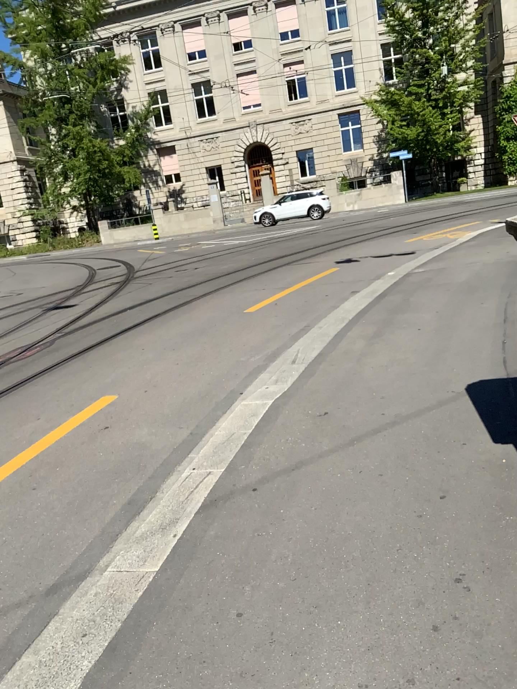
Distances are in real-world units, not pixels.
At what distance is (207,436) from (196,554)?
1137 millimetres

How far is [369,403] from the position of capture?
11.8 feet

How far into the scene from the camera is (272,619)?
1923 mm

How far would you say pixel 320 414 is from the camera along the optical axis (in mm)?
3525

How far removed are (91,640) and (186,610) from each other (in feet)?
1.09

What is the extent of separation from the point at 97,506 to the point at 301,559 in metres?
1.28

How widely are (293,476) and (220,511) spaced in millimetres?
410

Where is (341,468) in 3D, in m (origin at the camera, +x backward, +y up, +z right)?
(-2.82, -0.62, 0.41)

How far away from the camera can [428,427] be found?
3.10 meters

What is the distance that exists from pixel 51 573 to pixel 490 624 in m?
1.83

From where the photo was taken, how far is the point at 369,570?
2066 mm

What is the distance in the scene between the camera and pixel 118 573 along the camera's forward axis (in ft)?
7.70

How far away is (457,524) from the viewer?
2219mm

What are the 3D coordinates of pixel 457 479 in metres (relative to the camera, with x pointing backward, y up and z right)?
(-2.53, -0.60, 0.88)

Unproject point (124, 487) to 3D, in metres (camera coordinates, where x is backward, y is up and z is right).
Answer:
(-3.08, -0.78, -0.73)

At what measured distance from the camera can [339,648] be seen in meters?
1.75

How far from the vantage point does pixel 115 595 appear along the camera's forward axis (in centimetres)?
221
